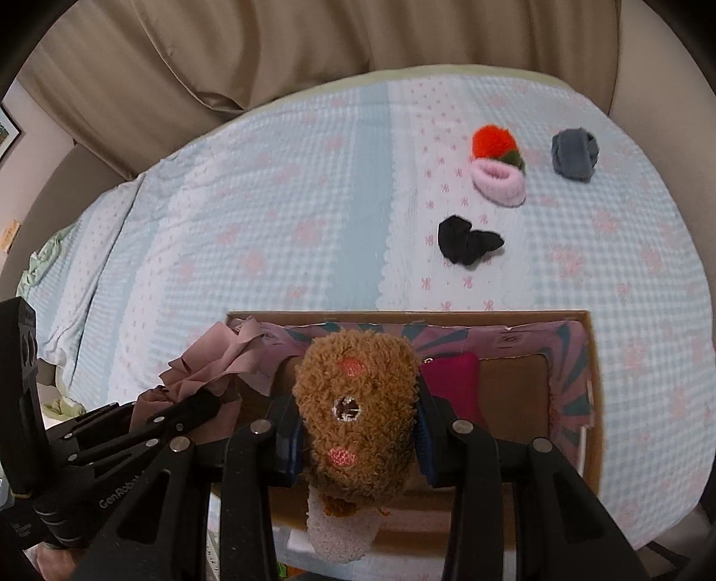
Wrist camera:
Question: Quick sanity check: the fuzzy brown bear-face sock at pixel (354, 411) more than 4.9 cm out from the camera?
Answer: Yes.

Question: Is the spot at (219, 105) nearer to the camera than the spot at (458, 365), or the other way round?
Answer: The spot at (458, 365).

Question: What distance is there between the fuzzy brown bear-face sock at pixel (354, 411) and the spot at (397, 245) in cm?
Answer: About 26.6 cm.

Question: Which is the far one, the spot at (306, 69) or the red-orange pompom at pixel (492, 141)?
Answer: The spot at (306, 69).

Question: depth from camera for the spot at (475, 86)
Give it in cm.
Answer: About 42.7 cm.

